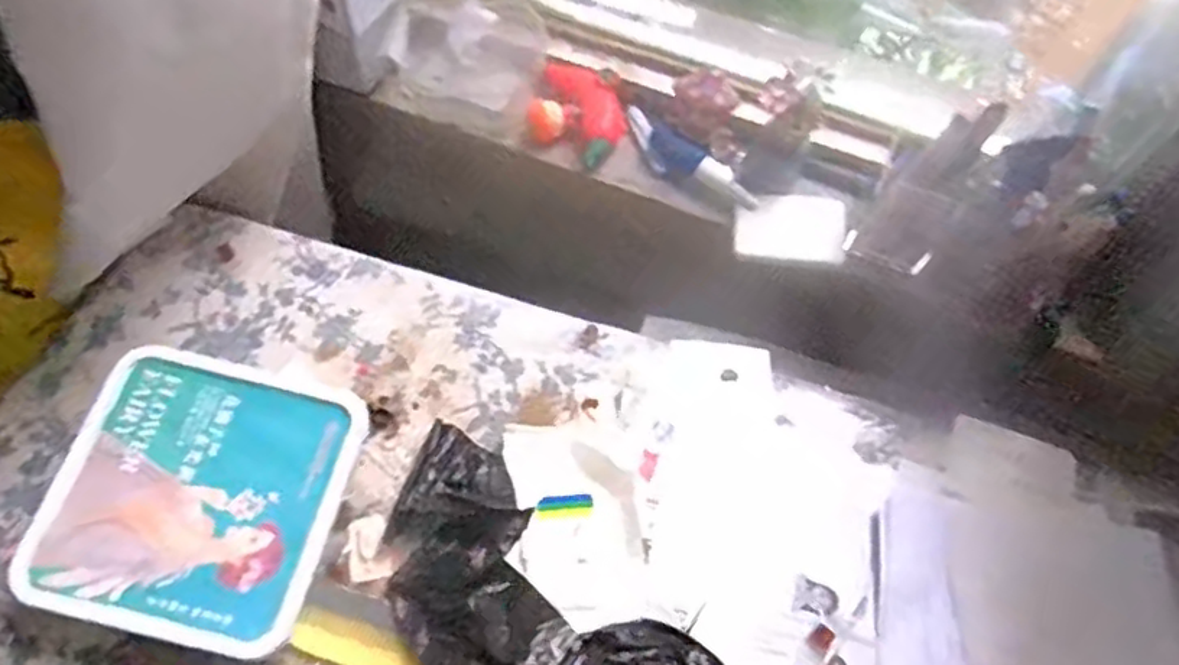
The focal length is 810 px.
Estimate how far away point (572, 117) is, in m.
0.716
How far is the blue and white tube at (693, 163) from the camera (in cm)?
71.9
